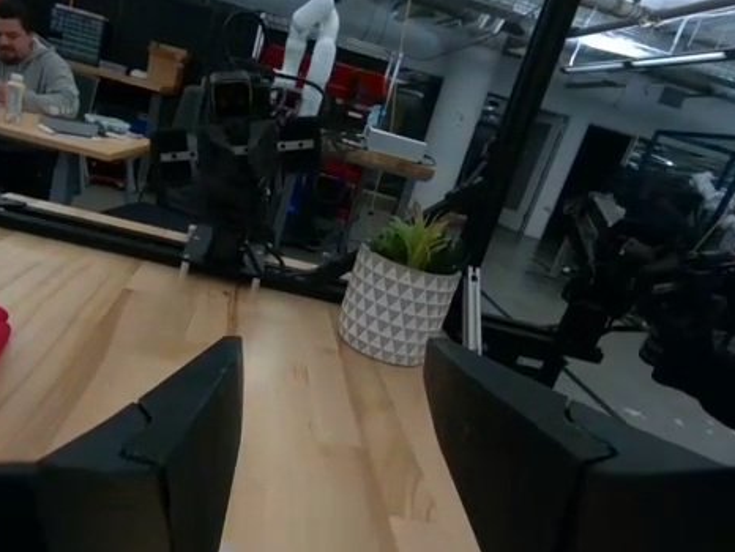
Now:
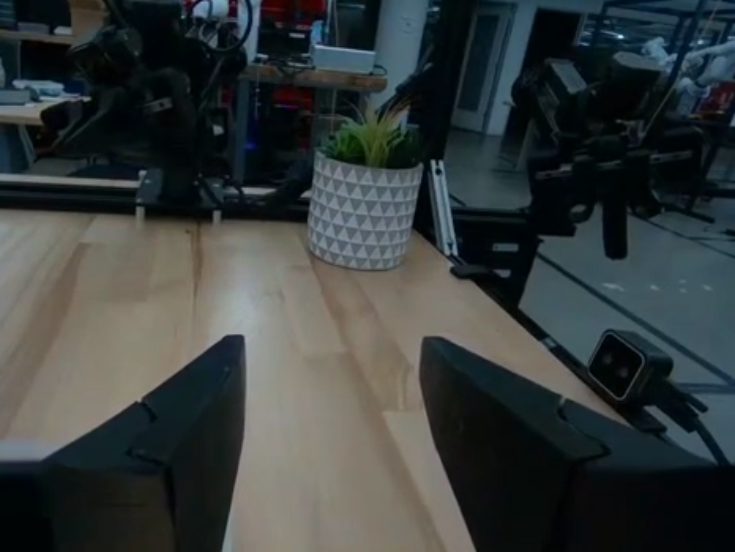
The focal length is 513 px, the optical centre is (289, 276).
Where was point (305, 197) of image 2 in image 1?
[342, 280]
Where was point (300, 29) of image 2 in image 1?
[358, 108]
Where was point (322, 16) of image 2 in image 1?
[381, 101]
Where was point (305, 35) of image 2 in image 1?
[362, 115]
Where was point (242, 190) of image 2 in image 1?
[282, 260]
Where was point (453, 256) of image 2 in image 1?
hidden
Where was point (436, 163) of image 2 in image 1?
[473, 270]
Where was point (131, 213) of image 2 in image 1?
[176, 266]
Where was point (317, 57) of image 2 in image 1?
[371, 139]
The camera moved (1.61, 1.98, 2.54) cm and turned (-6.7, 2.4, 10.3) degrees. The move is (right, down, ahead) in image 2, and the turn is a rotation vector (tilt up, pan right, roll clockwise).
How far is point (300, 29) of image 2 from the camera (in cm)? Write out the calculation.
Match in image 1: (358, 108)
Lens distortion: small
Without the rotation = (358, 108) rotated by (6.7, -2.4, -10.3) degrees = (301, 31)
Parallax in y = 31 - 29 = 2 px, too small to triangulate
Depth by eye ≈ 319.3 cm
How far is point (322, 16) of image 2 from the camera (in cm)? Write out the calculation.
Match in image 1: (381, 101)
Lens distortion: small
Without the rotation = (381, 101) rotated by (6.7, -2.4, -10.3) degrees = (323, 20)
Parallax in y = 20 - 16 = 4 px, too small to triangulate
Depth by eye ≈ 320.3 cm
